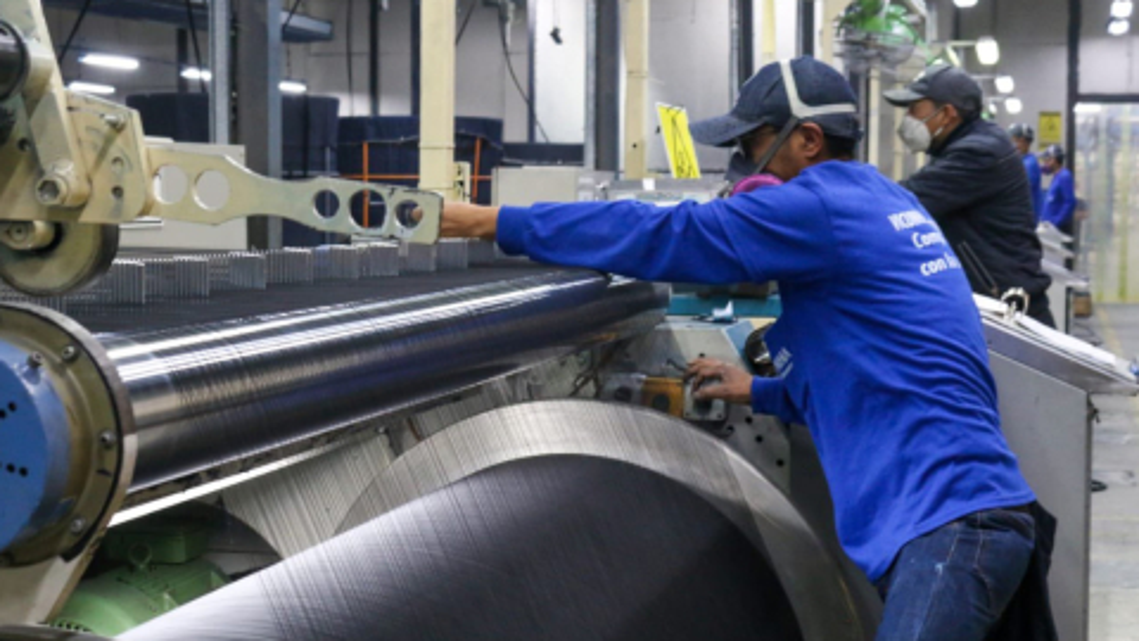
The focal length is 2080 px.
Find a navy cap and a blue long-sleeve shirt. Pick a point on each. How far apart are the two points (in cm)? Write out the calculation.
Navy cap: at (786, 105), depth ≈ 345.7 cm
Blue long-sleeve shirt: at (831, 333), depth ≈ 332.9 cm
Offset in the image plane ≈ 38.2 cm
Depth offset = 345.7 − 332.9 = 12.8 cm
Distance = √(offset in the image plane² + depth offset²) = √(38.2² + 12.8²) = 40.3 cm
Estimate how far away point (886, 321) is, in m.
3.279
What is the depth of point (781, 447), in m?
3.916
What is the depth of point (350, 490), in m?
3.172
